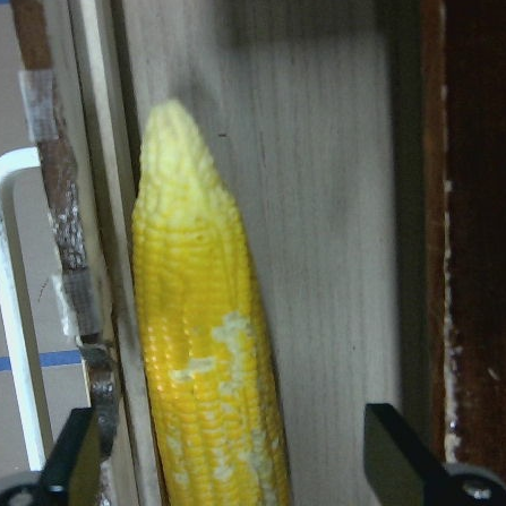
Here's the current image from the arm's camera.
Along the gripper's forward direction, how far do the fingertips have left to the white bent handle located at (1, 174)?
1: 0.020 m
2: 0.044 m
=> 2: 0.044 m
If the end effector should aim straight at the white bent handle located at (1, 174), what in-plane move is needed?
1: right 0.082 m, down 0.076 m
2: right 0.082 m, up 0.076 m
3: left 0.082 m, up 0.076 m
4: left 0.082 m, down 0.076 m
=> 3: left 0.082 m, up 0.076 m
